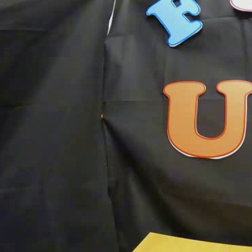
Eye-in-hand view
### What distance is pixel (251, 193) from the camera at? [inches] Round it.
21

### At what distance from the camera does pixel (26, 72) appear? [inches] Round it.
30

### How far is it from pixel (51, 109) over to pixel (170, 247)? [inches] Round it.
29

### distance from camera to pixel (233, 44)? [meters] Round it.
0.60

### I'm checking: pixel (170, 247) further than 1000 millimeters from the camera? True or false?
false

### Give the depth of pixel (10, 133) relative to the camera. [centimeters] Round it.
75

